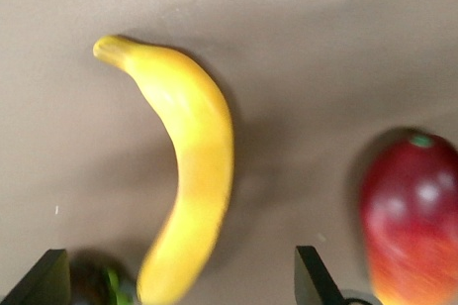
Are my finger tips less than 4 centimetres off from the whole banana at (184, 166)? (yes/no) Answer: No.
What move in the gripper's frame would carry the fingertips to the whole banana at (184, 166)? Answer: Left: 0.4 centimetres, up: 2.4 centimetres, forward: 6.5 centimetres.
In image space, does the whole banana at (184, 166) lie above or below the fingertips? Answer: Above.
